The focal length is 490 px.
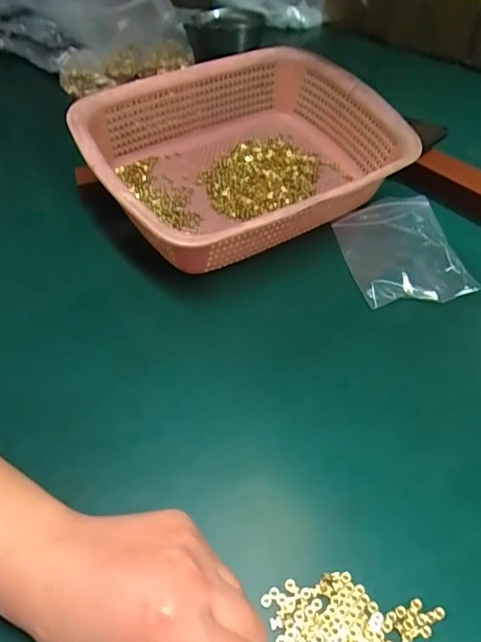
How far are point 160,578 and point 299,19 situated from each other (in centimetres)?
100.5

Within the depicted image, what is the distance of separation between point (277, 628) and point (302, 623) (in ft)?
0.043

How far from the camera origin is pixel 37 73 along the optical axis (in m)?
0.905

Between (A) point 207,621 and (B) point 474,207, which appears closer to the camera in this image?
(A) point 207,621

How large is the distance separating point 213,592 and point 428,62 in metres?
0.915

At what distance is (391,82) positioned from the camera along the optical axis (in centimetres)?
85.9

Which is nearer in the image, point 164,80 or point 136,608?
point 136,608

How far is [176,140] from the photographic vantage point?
0.542m

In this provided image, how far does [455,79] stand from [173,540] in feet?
2.957

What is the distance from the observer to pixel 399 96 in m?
0.858

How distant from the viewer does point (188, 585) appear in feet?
0.671

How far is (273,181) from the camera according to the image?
1.732 feet

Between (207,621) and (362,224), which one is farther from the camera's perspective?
(362,224)

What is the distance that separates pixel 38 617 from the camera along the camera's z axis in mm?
212

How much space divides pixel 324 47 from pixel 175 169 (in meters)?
0.631

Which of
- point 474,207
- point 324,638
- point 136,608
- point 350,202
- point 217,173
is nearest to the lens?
point 136,608

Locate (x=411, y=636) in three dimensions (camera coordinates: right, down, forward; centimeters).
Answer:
(8.4, 15.5, 24.3)

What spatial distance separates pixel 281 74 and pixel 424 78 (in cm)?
41.4

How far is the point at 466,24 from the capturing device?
784mm

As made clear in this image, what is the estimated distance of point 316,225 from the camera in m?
0.488

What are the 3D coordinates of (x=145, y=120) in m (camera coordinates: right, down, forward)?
(-0.098, -0.207, 0.510)

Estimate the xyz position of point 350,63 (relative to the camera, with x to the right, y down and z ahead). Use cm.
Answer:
(19.4, -45.4, 86.8)

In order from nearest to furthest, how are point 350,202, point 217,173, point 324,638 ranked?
point 324,638
point 350,202
point 217,173
